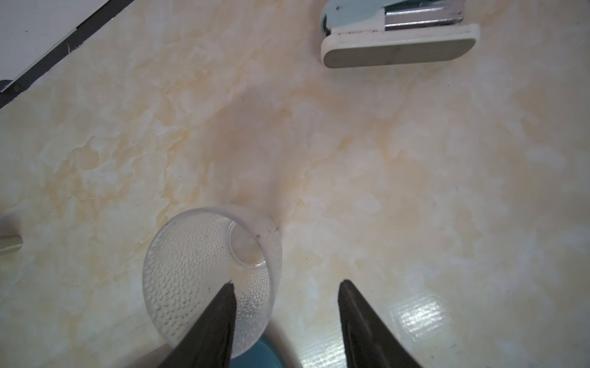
Depth estimate for the surface at 65,195, please. (Unit: inches)
8.6

Camera-to-surface at 465,329 range? (Unit: inches)
6.3

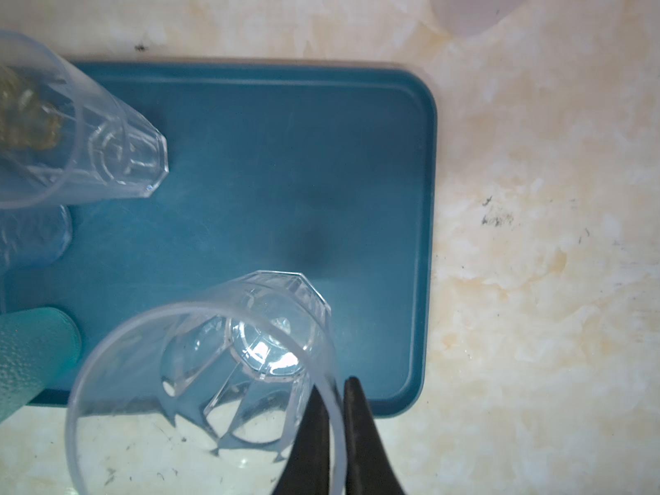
Depth estimate for the surface at 337,286, please. (Unit: inches)
9.6

Camera-to-surface at 183,138 range? (Unit: inches)
9.3

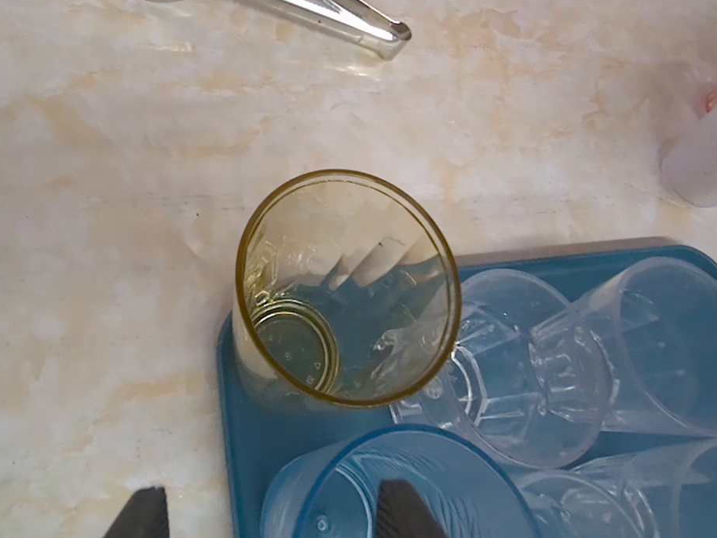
Depth estimate for the surface at 144,316, please. (Unit: inches)
11.6

Camera-to-surface at 629,18 range? (Unit: inches)
20.3

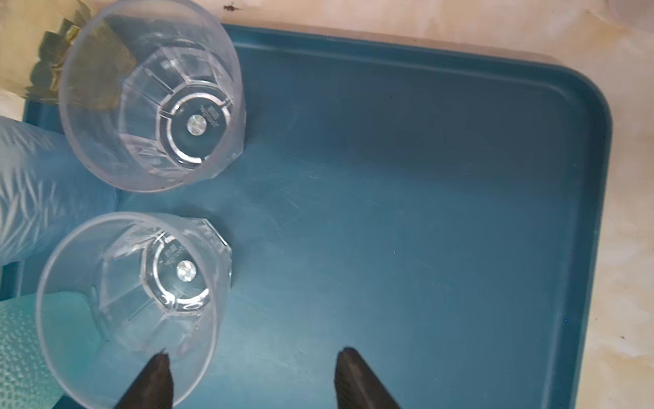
Depth estimate for the surface at 497,345, please. (Unit: inches)
9.9

Camera-to-surface at 487,322 range? (Unit: inches)
9.9

